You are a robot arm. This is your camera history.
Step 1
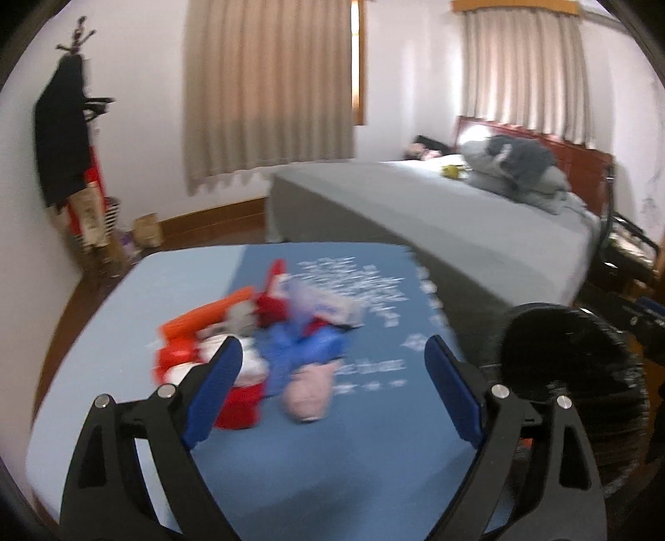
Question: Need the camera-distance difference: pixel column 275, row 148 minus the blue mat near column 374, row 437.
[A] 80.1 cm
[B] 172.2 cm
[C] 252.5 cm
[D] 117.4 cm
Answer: [B] 172.2 cm

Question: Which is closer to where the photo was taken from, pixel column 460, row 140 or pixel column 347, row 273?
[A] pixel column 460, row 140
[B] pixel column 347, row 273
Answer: [B] pixel column 347, row 273

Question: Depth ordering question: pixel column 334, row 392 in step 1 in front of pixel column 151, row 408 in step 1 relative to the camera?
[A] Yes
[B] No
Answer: [B] No

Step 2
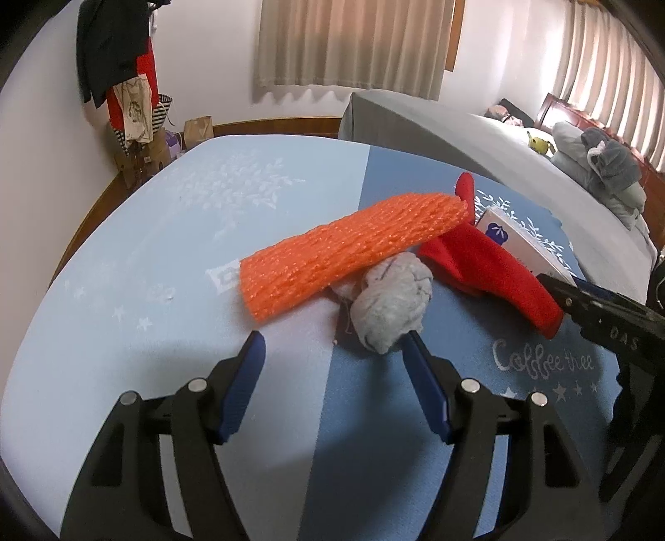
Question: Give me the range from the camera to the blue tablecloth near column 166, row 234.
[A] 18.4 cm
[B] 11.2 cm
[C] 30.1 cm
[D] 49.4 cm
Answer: [A] 18.4 cm

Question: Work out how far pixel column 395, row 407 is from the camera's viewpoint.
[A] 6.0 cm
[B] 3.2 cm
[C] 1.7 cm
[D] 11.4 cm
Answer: [D] 11.4 cm

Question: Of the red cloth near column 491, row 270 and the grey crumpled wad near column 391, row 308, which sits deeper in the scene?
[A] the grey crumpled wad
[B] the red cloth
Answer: [B] the red cloth

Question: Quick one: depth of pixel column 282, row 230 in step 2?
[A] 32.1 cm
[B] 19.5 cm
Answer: [B] 19.5 cm

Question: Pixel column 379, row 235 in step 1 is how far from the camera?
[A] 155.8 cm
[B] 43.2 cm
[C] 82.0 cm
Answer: [C] 82.0 cm

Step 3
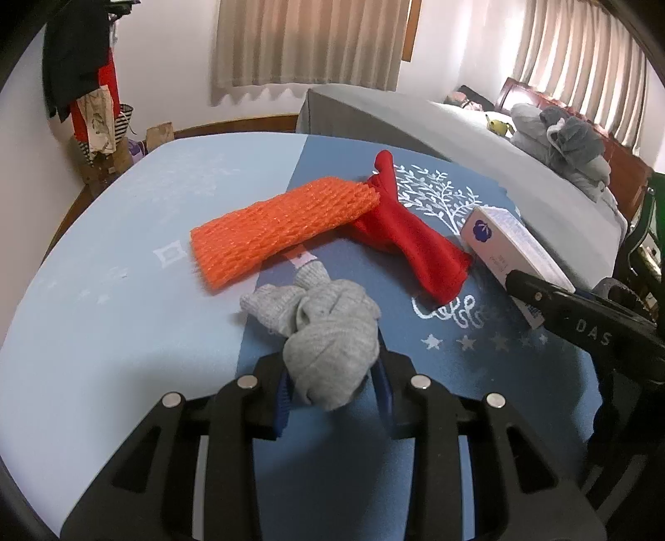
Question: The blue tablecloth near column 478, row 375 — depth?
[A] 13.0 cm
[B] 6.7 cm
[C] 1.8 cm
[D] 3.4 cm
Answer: [A] 13.0 cm

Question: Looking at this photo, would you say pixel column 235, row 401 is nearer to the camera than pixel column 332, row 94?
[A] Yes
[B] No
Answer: [A] Yes

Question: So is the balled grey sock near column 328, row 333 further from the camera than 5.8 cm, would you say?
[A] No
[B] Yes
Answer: [B] Yes

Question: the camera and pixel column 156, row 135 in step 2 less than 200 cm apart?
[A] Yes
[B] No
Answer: [A] Yes

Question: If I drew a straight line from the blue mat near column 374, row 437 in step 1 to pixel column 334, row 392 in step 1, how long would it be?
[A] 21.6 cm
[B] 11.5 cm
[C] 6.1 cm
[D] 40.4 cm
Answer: [C] 6.1 cm

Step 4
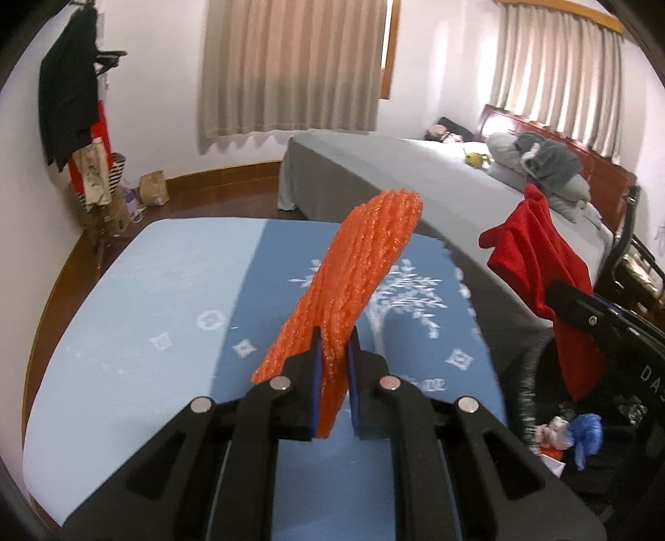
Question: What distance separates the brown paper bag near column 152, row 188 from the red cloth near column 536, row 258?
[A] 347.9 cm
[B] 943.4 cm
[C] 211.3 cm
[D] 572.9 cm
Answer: [C] 211.3 cm

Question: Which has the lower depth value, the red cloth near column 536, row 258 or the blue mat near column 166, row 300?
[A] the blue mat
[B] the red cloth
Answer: [B] the red cloth

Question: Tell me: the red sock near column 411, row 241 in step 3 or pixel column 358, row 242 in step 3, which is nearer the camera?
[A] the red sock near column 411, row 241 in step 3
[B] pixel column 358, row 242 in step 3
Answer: [A] the red sock near column 411, row 241 in step 3

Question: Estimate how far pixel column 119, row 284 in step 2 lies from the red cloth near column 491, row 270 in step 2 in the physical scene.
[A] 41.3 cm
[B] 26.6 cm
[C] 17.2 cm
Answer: [B] 26.6 cm

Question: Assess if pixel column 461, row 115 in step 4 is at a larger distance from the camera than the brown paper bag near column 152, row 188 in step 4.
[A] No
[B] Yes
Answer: [B] Yes

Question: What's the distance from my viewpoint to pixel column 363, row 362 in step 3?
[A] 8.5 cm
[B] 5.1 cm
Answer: [A] 8.5 cm

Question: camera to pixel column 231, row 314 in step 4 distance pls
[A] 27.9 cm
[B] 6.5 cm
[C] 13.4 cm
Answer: [A] 27.9 cm

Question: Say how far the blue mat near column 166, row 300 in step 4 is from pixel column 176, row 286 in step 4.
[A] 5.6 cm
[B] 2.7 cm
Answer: [B] 2.7 cm

